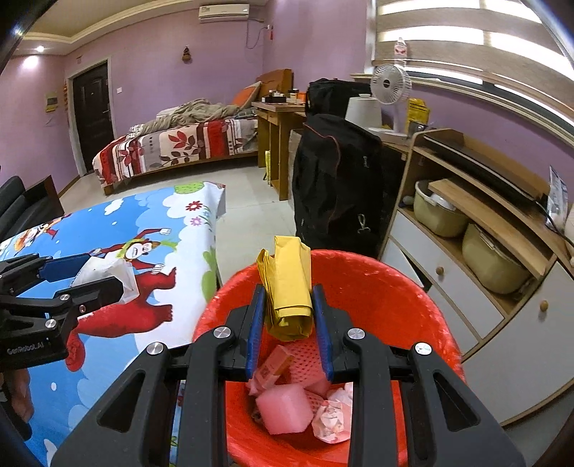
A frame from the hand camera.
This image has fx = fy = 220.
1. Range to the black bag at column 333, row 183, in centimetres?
The camera sees the black bag at column 333, row 183 at a depth of 70.1 centimetres.
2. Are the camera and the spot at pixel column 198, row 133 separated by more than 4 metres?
No
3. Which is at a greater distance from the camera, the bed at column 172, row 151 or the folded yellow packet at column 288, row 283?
Comparing the folded yellow packet at column 288, row 283 and the bed at column 172, row 151, the more distant object is the bed.
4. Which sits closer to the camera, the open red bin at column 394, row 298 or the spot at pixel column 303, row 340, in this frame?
When the open red bin at column 394, row 298 and the spot at pixel column 303, row 340 are compared by distance to the camera, the closer is the open red bin at column 394, row 298.
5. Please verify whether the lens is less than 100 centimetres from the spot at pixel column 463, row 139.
Yes
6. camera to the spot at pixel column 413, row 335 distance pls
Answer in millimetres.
The spot at pixel column 413, row 335 is at a depth of 216 millimetres.
